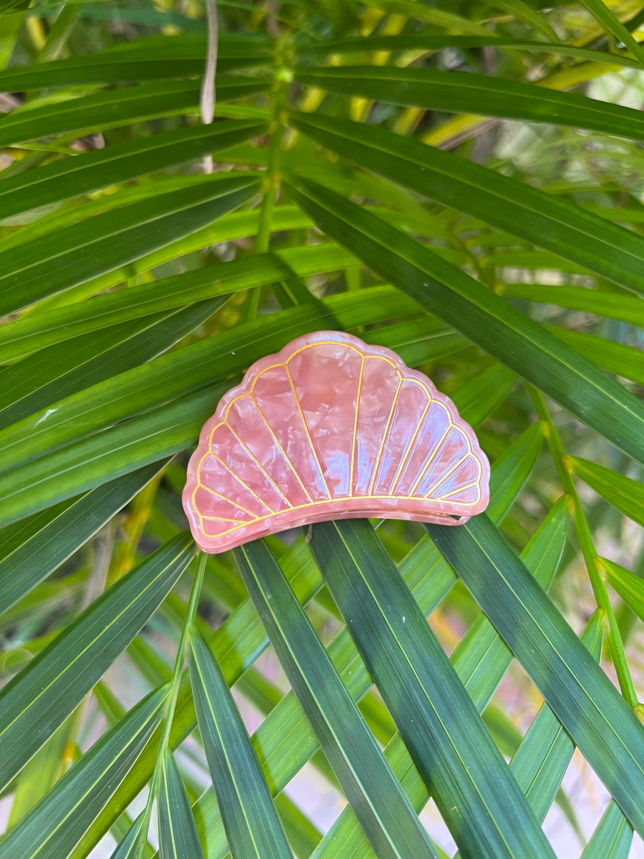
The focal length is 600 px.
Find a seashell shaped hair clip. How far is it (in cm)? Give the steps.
Pixel: (330, 447)
Edge pixels: (190, 462), (474, 434)
Size in the image = sqrt((474 - 190)^2 + (462 - 434)^2) = 285 px
Actual size ≈ 9.0 cm
Depth = focal length * actual size / size in the image = 600 * 9.0 / 285 = 18.9 cm
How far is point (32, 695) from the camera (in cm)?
17.3
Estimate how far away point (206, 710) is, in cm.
17.6
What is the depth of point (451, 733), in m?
0.162
